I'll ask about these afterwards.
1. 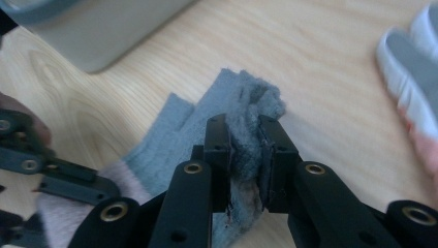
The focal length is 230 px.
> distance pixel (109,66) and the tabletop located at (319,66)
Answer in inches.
Roughly 9 inches in a straight line.
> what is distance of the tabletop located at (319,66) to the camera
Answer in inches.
8 inches.
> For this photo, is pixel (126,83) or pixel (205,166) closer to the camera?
Pixel (205,166) sits closer.
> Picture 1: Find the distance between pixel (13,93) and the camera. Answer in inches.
I'd say 11 inches.
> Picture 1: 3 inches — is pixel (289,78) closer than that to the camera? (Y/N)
N
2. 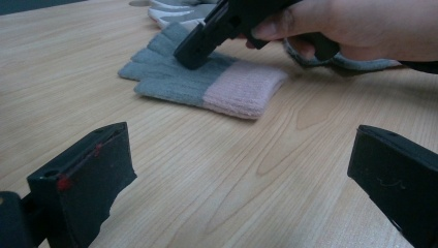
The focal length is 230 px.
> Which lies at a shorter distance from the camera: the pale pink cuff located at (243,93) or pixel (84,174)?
I'd say pixel (84,174).
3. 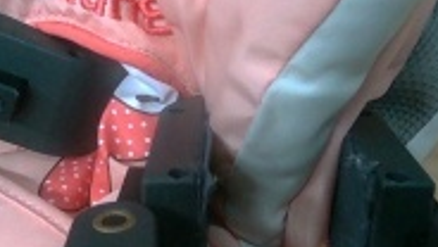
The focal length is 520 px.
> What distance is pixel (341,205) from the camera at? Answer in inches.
3 inches from the camera.
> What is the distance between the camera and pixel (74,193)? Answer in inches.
About 4 inches from the camera.
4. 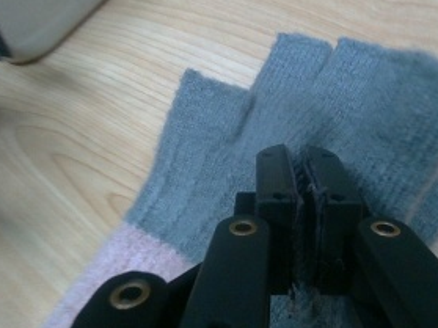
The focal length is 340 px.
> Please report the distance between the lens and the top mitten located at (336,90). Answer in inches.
That's 4 inches.
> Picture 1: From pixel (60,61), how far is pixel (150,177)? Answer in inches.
~10 inches
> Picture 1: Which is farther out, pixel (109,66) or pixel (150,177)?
It's pixel (109,66).
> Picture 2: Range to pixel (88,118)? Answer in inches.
That's 7 inches.
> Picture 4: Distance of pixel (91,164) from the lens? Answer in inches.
I'd say 8 inches.
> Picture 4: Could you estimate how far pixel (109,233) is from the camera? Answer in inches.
I'd say 7 inches.
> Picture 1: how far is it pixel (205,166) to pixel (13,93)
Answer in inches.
Estimated: 13 inches.
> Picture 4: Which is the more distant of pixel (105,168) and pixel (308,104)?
Pixel (105,168).
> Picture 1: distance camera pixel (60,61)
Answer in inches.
12 inches from the camera.
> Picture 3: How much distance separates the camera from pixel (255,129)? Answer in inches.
Around 3 inches.
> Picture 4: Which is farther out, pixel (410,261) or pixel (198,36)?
The farther one is pixel (198,36).
